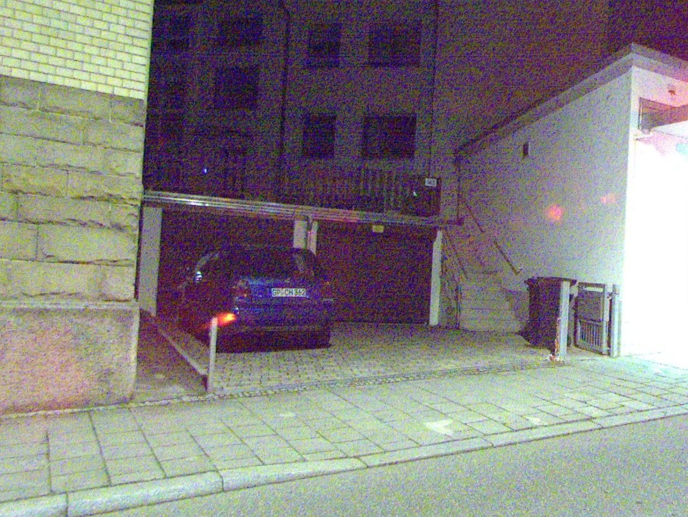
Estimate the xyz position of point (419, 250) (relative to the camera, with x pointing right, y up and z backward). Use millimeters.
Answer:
(1689, 158, -13644)

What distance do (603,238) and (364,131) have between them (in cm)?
1121

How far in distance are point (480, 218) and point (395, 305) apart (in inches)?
118

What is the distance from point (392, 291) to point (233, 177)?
4.00 m

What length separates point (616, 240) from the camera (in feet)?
28.2

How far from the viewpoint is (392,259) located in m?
13.5

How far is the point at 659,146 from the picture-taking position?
8.84 metres

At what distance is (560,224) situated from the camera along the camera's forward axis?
34.1 ft

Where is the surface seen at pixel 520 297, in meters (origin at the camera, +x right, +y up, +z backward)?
(3.47, -0.73, -11.91)

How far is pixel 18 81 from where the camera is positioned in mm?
5579

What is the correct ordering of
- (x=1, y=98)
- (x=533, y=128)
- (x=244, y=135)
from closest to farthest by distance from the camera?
(x=1, y=98) → (x=533, y=128) → (x=244, y=135)

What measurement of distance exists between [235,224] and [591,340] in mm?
7193

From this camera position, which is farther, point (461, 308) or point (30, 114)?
point (461, 308)

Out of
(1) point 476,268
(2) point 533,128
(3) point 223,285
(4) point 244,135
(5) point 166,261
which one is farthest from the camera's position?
(4) point 244,135

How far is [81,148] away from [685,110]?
7.21 meters

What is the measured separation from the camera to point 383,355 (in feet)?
26.4

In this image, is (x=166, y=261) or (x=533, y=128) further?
(x=166, y=261)

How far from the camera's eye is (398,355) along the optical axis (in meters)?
8.06

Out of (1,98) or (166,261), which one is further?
(166,261)

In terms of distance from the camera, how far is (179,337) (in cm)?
933

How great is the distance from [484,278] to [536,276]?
3637mm

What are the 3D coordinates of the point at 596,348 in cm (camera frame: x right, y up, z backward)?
(369, -127, -876)

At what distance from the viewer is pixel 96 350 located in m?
5.75
